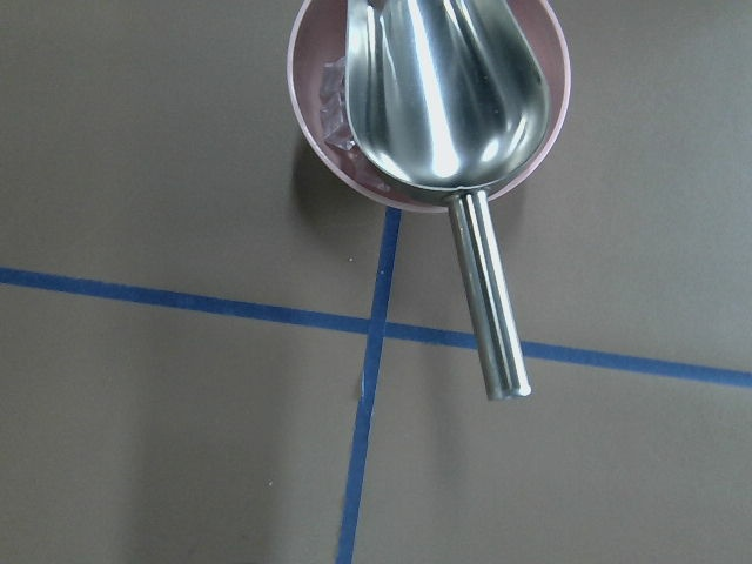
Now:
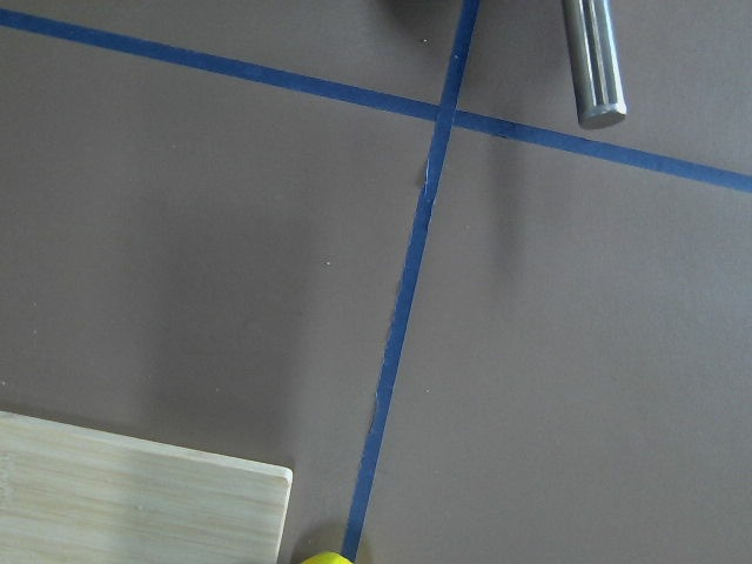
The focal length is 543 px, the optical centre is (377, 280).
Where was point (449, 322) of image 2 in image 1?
[396, 532]
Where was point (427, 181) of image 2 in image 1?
[363, 394]
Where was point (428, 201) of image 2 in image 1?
[366, 413]
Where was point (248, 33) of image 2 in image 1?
[180, 265]
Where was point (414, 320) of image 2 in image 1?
[361, 533]
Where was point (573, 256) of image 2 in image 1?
[512, 455]
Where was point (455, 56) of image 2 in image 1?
[381, 272]
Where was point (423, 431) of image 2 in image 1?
out of view
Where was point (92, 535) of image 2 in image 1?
out of view
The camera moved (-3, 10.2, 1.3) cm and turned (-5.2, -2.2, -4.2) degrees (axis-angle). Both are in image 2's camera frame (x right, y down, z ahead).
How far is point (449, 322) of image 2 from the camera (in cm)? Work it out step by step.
Match in image 1: (396, 532)
Lens distortion: small
Corrected for the turn = (396, 532) rotated by (5.2, 2.2, 4.2) degrees = (400, 476)
Disparity in y = 476 - 322 = 154 px
Pixels from centre = 476 - 280 = 196 px
Depth = (focal length · move down - pixels from centre · move ahead) / disparity = (543 · 10.2 - 196 · 1.3) / 154 = (5538.6 - 254.8) / 154 = 5283.8 / 154 = 34.3 cm
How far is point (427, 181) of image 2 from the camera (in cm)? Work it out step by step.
Match in image 1: (363, 394)
Lens distortion: small
Corrected for the turn = (363, 394) rotated by (5.2, 2.2, 4.2) degrees = (378, 343)
Disparity in y = 343 - 181 = 162 px
Pixels from centre = 343 - 280 = 63 px
Depth = (focal length · move down - pixels from centre · move ahead) / disparity = (543 · 10.2 - 63 · 1.3) / 162 = (5538.6 - 81.9) / 162 = 5456.7 / 162 = 33.7 cm
